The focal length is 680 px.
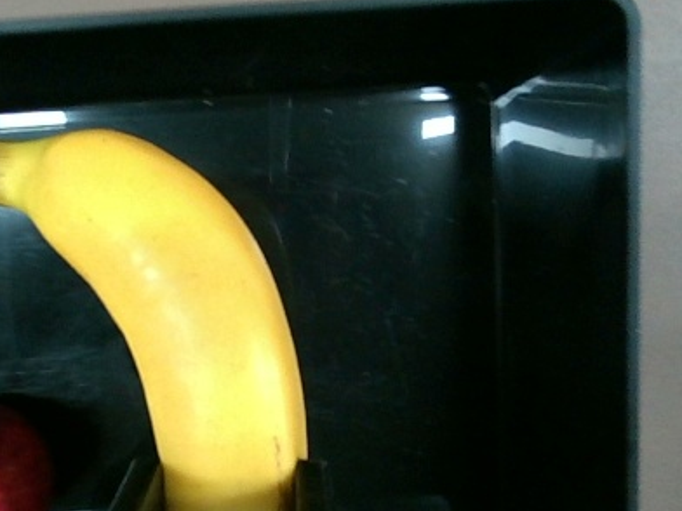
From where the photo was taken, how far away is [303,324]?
29.1 centimetres

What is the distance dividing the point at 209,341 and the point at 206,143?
0.149 metres

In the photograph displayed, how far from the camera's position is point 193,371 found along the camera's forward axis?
0.149 meters

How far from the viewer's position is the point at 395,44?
0.722ft

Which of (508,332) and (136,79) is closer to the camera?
(136,79)

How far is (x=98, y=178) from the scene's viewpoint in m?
0.153

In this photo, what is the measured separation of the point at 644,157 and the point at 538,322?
9.2 cm

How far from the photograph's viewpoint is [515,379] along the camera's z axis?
11.45 inches

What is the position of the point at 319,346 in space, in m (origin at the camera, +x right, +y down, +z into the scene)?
(-0.010, 0.040, 0.292)

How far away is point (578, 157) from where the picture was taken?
0.756 ft

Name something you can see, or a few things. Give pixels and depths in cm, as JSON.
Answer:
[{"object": "curved plain yellow banana", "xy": [188, 346], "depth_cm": 14.9}]

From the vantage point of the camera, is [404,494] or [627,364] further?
[404,494]

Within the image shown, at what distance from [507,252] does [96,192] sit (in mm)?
186

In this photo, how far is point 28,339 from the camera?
0.925 ft

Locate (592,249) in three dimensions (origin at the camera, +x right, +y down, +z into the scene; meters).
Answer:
(0.080, -0.002, 0.225)

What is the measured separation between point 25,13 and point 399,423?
239 millimetres

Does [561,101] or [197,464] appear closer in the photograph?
[197,464]

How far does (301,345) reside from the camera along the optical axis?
0.957ft
